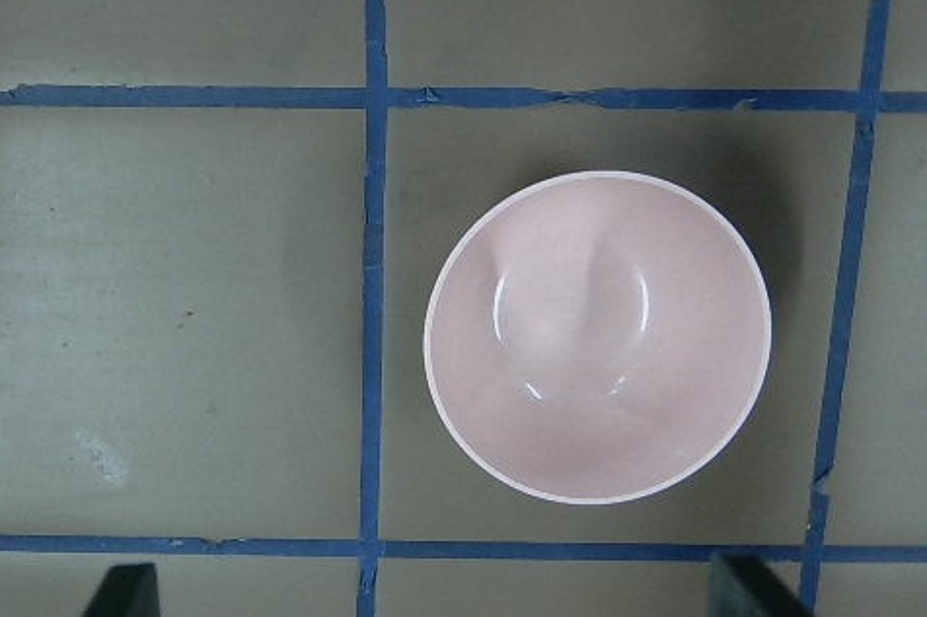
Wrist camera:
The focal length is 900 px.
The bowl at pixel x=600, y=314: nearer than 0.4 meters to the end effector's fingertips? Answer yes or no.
yes

